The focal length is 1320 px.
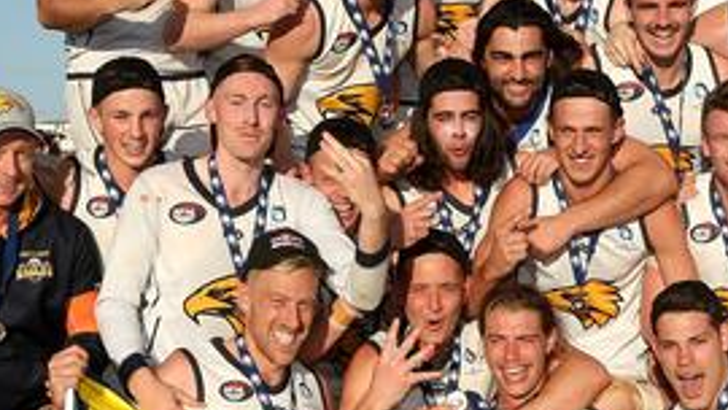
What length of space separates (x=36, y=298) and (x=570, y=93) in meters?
2.26

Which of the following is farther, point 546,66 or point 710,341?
point 546,66

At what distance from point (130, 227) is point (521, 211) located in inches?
61.6

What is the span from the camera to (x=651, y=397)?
17.3ft

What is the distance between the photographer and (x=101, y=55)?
6.60m

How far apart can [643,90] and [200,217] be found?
2201 millimetres

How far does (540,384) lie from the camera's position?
200 inches

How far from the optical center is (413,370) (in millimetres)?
5050

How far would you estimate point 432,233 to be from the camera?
5.37 m

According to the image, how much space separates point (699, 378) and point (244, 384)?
1.68 metres

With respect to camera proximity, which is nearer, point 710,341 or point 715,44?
point 710,341

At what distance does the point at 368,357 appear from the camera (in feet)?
17.4

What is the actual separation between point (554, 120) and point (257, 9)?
1401 millimetres

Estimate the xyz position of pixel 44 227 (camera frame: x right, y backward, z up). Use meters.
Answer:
(-1.26, -5.37, -0.09)

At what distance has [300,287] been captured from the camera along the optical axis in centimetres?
476

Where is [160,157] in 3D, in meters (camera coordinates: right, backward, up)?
(-0.89, -5.91, 0.21)

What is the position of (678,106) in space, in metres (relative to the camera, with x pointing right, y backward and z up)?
(1.47, -6.05, 0.46)

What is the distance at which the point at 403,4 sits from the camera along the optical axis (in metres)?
6.54

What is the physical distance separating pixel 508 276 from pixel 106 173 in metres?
1.82

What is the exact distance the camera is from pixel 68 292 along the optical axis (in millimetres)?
5336
